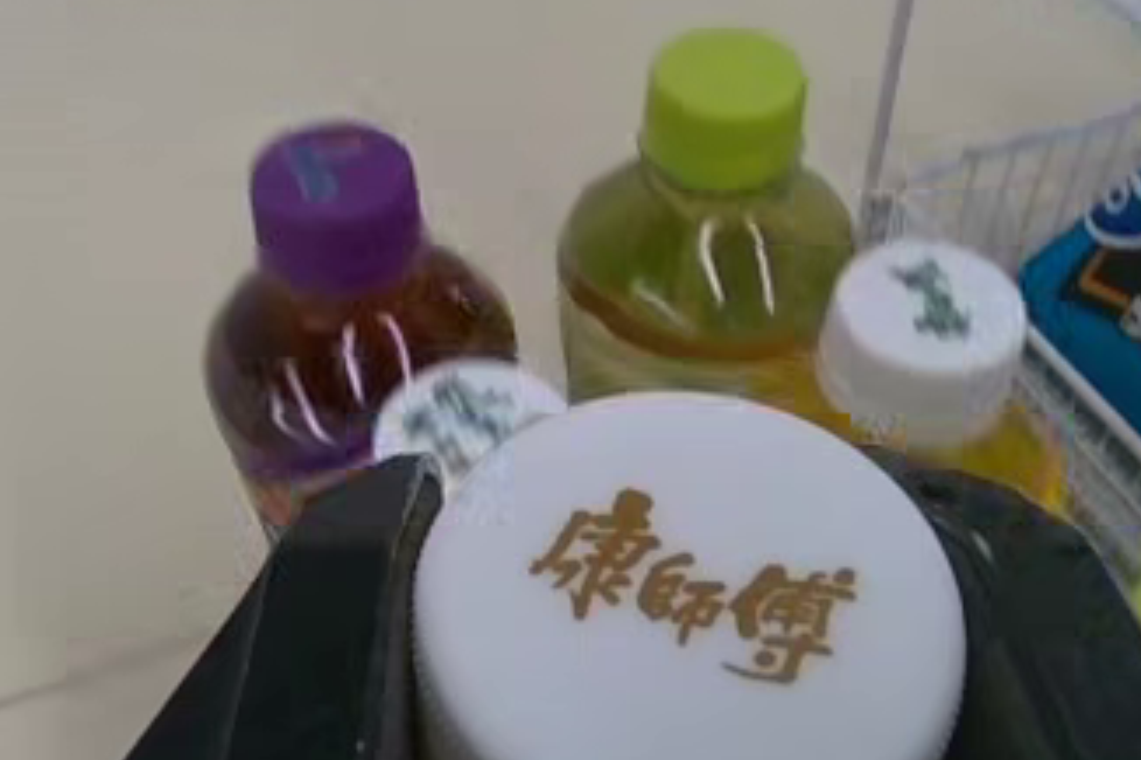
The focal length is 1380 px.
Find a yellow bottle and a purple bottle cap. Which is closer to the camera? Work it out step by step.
Yellow bottle: pixel (691, 621), depth: about 7.6 cm
Purple bottle cap: pixel (330, 183), depth: about 23.5 cm
Compare the depths: 7.6 < 23.5
Answer: yellow bottle
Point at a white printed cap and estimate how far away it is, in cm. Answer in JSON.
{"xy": [456, 411], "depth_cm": 19.6}
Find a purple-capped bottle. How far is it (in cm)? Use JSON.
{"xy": [355, 302], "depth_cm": 24.1}
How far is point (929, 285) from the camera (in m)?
0.208
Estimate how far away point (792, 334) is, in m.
0.264
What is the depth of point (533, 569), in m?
0.079
